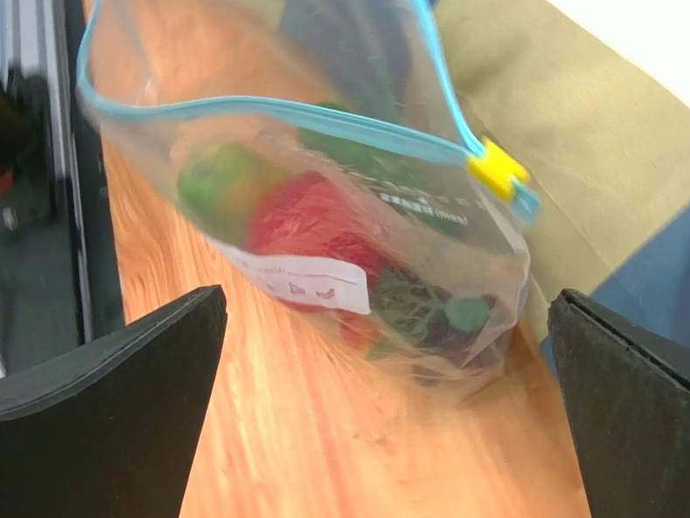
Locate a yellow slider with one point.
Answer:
[498,168]

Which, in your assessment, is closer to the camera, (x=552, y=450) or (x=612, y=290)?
(x=612, y=290)

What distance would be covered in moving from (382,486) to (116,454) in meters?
0.285

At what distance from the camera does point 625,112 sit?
282 mm

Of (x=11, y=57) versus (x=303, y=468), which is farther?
(x=11, y=57)

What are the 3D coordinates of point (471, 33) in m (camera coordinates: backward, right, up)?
(-0.334, 0.078, 0.138)

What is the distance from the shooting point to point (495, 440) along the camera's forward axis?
34.8 centimetres

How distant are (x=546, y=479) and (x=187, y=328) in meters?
0.280

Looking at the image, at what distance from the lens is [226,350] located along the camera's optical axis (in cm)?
42.1

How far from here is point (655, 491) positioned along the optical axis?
0.089m

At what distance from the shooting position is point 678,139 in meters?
0.270

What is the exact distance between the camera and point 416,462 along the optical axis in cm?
35.5

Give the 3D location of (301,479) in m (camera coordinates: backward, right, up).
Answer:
(-0.369, -0.027, -0.141)

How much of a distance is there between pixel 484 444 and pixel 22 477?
31.6 centimetres

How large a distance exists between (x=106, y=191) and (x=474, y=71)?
351 mm

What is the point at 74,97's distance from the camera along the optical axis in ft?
1.951

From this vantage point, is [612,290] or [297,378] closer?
[612,290]

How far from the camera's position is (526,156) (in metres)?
0.318
